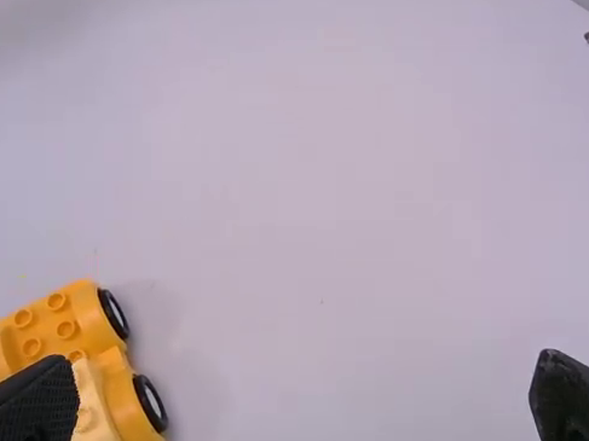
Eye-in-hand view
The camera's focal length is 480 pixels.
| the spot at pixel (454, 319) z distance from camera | 24 cm. |
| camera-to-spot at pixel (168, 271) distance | 26 cm. |
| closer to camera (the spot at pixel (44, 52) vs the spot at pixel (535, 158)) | The spot at pixel (535, 158). |
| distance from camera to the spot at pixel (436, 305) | 25 cm. |
